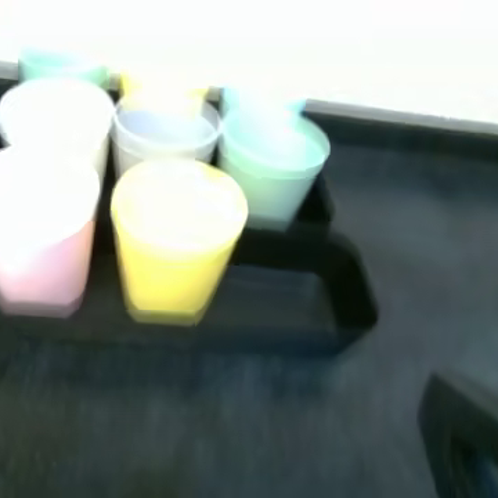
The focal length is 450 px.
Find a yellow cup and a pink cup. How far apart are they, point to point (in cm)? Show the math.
Yellow cup: at (177, 199), depth ≈ 27.3 cm
Pink cup: at (24, 199), depth ≈ 26.8 cm
Offset across the image ≈ 9.2 cm
Depth offset = 27.3 - 26.8 = 0.5 cm
Distance = √(offset across the image² + depth offset²) = √(9.2² + 0.5²) = 9.2 cm
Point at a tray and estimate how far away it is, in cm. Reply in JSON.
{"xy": [292, 305], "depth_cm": 32.3}
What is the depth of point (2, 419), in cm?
24.1
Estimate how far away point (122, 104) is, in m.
0.327
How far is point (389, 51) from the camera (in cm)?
44.6
